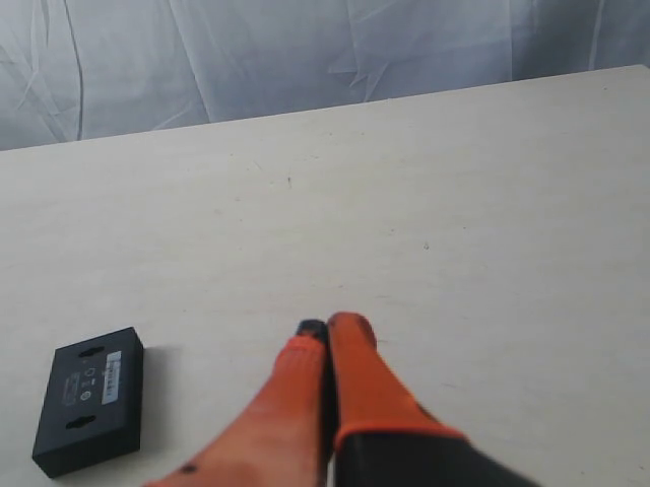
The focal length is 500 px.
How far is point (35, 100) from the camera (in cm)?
82.0
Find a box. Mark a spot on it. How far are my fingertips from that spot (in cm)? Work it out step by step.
Where the fingertips would meet: at (330, 362), depth ≈ 12.0 cm
Box: at (89, 401), depth ≈ 30.2 cm
Forward = object depth - fingertip depth = 30.2 - 12.0 = 18.2 cm
Right of the fingertips ≈ -14.1 cm
Down from the fingertips ≈ 7.3 cm
Total distance = sqrt(forward^2 + right^2 + down^2) = sqrt(18.2^2 + (-14.1)^2 + 7.3^2) = 24.2 cm
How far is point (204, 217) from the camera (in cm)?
49.7
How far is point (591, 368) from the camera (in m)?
0.297
